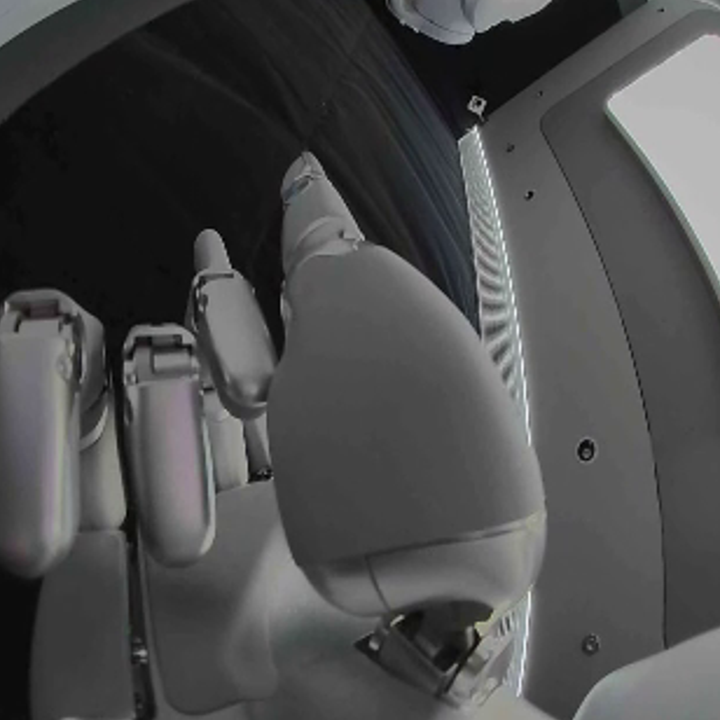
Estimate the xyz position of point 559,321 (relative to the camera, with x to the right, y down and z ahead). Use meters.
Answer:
(1.042, -0.121, 1.486)

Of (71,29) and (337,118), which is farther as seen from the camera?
(337,118)

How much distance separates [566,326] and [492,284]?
1.837 feet

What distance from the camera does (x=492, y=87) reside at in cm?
243.2

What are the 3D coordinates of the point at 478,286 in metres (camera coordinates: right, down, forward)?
(0.770, -0.357, 1.962)

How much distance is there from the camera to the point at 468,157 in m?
2.60

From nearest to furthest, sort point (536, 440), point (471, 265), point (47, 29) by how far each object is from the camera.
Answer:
point (47, 29), point (536, 440), point (471, 265)

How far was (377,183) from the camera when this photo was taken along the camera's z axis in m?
1.08

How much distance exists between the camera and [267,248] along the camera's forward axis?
607 millimetres

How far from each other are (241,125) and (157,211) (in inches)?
11.73

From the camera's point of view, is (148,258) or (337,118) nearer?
(148,258)

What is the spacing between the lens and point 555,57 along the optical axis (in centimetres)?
216.8

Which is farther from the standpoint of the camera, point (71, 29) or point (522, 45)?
point (522, 45)

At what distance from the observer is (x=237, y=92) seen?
23.02 inches

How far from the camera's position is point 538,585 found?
3.589 ft

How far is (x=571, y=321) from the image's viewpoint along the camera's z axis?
1435mm

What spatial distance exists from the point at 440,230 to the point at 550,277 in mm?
679

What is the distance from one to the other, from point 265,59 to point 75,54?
70.1 centimetres

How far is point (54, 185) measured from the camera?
27.0cm

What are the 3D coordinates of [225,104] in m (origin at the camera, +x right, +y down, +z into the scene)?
(-0.286, -0.453, 0.551)

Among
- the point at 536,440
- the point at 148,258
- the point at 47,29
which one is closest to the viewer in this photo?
the point at 47,29

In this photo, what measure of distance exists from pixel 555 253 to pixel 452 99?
1.71 metres

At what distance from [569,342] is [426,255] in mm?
813
